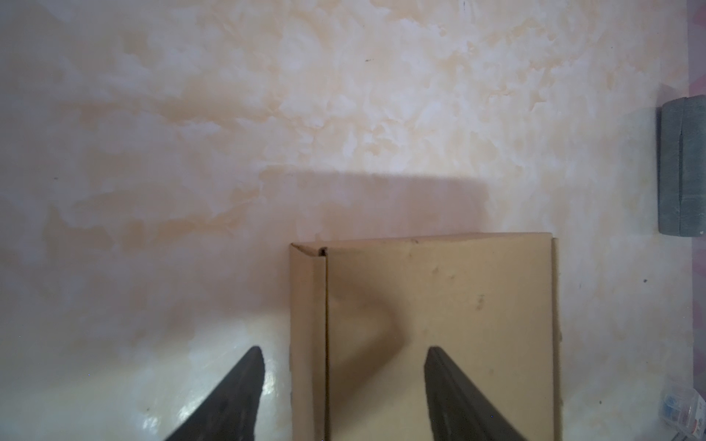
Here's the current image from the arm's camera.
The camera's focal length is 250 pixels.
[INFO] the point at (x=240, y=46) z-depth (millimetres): 125
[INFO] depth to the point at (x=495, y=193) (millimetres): 201
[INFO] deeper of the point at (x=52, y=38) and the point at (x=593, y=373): point at (x=593, y=373)
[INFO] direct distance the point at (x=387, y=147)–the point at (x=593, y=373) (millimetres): 330
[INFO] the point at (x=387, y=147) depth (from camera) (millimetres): 160
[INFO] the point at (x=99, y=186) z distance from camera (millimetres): 105
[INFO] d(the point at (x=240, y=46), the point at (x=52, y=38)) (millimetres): 71
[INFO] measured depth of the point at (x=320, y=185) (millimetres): 143
